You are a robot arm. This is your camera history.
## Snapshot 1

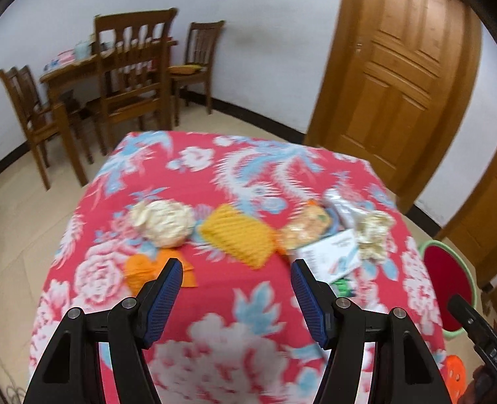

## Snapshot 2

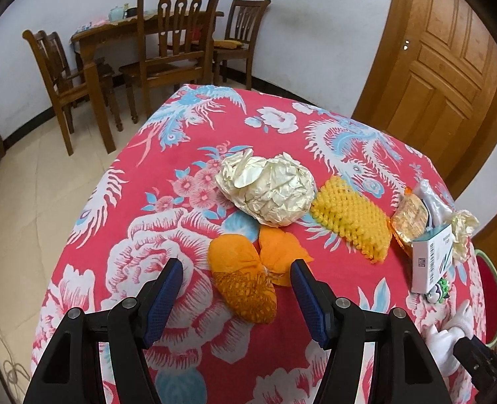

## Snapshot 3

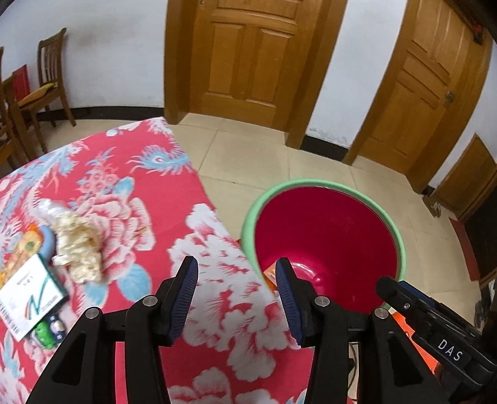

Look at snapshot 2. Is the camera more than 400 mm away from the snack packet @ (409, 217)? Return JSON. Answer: {"result": false}
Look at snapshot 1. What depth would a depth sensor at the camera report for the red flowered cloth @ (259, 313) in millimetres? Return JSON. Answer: {"result_mm": 182}
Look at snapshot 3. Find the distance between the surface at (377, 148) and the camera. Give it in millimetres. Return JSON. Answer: {"result_mm": 1445}
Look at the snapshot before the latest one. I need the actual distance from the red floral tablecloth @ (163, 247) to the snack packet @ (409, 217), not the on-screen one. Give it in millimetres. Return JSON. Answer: {"result_mm": 231}
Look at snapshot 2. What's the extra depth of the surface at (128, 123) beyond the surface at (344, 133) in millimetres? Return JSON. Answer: {"result_mm": 879}
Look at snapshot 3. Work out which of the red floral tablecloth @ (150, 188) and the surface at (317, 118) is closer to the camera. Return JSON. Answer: {"result": "red floral tablecloth @ (150, 188)"}
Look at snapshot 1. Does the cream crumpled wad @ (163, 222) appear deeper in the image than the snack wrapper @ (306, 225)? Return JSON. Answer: {"result": false}
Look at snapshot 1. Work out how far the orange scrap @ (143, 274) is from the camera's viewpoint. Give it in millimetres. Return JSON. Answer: {"result_mm": 167}
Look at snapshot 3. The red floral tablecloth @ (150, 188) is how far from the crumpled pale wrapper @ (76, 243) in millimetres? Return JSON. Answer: {"result_mm": 122}
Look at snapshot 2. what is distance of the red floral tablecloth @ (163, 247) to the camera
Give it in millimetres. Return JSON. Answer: {"result_mm": 133}
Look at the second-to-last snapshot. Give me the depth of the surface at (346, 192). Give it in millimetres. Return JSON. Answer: {"result_mm": 176}
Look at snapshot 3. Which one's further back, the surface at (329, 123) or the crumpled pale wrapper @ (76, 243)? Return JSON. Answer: {"result": "surface at (329, 123)"}
